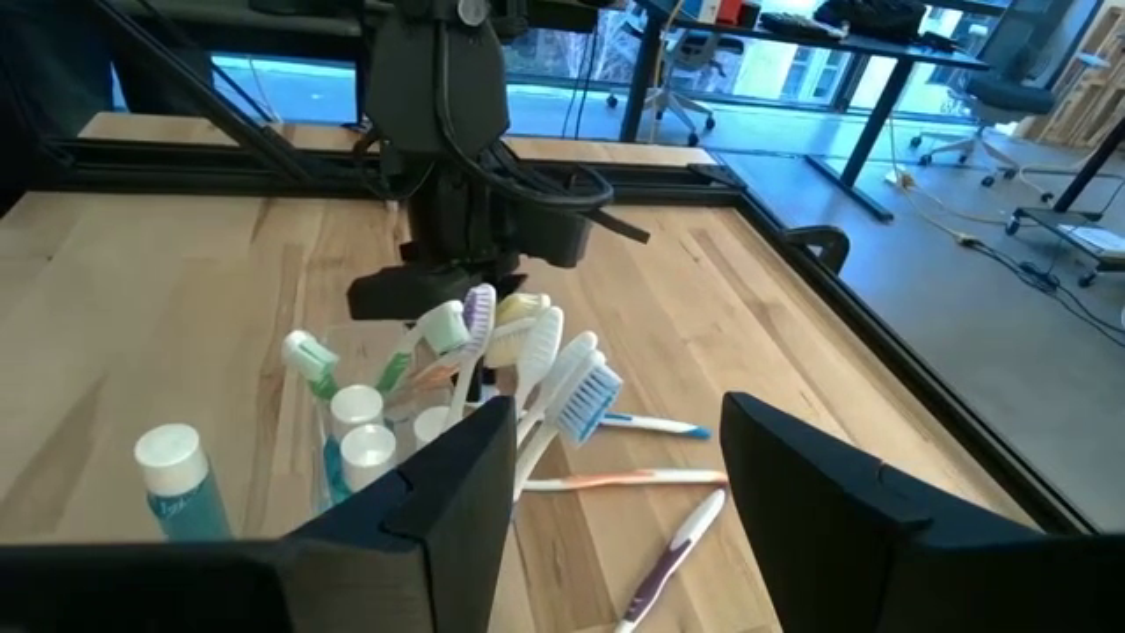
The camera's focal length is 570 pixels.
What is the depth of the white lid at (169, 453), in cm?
23.3
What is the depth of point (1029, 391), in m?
1.990
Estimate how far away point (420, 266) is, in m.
0.291
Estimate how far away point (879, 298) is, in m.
2.332
